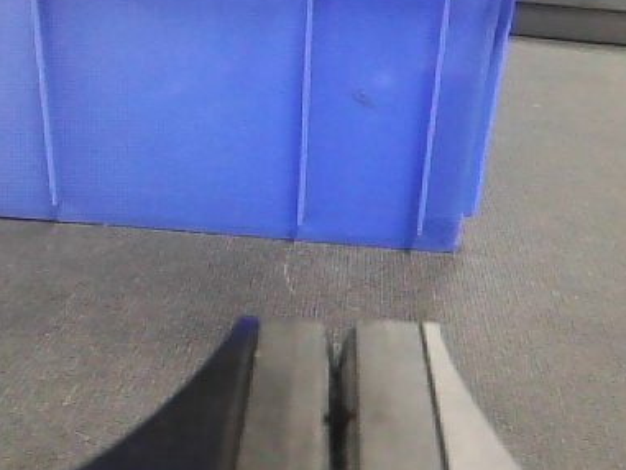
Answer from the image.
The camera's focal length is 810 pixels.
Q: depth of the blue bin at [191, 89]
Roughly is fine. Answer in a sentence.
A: The camera's distance to the blue bin at [191, 89] comes out to 42 cm.
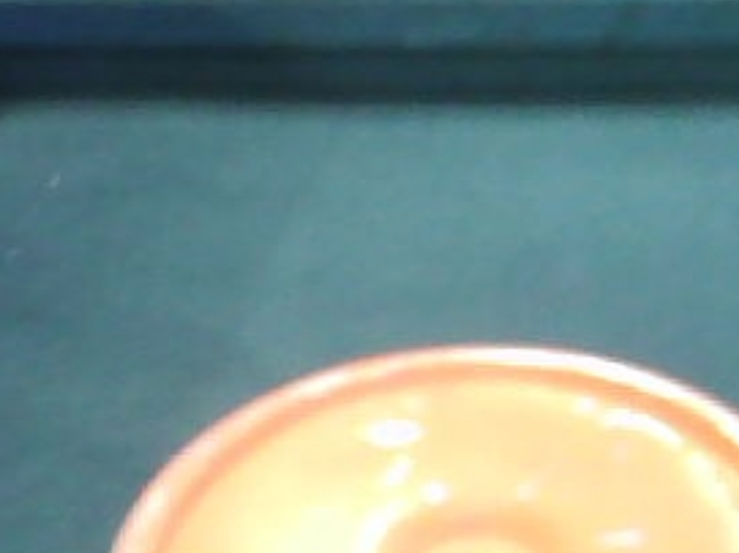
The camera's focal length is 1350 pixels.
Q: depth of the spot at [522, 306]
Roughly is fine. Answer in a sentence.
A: The camera's distance to the spot at [522, 306] comes out to 74 cm.
